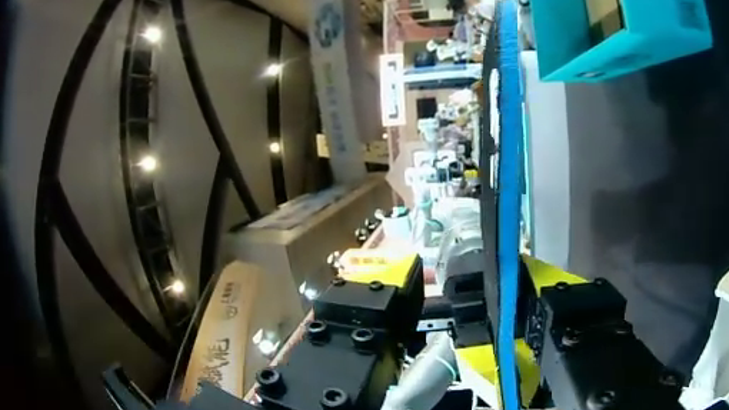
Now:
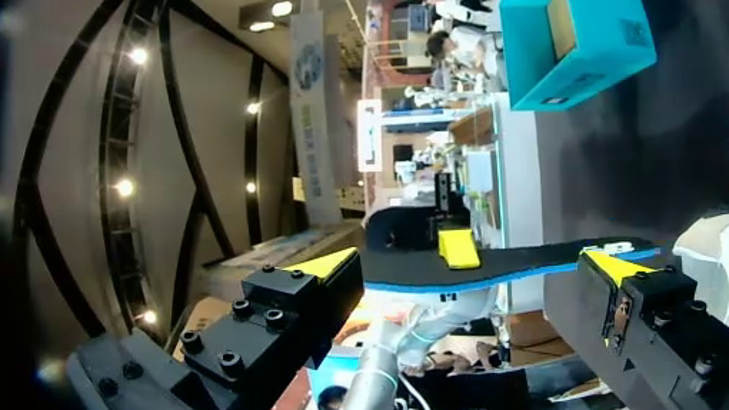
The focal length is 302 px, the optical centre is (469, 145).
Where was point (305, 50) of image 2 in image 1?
[323, 9]
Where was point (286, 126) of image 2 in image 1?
[308, 84]
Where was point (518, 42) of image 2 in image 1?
[546, 3]
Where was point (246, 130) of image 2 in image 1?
[267, 93]
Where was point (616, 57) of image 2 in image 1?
[669, 40]
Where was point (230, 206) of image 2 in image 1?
[255, 168]
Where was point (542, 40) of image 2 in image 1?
[573, 3]
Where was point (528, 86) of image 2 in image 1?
[561, 58]
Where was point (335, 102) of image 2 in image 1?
[356, 57]
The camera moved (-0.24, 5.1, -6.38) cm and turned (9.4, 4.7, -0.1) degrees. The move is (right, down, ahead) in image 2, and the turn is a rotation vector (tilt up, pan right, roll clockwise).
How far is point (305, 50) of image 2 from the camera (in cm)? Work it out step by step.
In image 1: (323, 9)
Lens distortion: too large to triangulate
Depth by eye ≈ 570.0 cm
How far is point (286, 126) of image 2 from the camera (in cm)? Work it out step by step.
In image 1: (308, 84)
Lens distortion: too large to triangulate
Depth by eye ≈ 643.4 cm
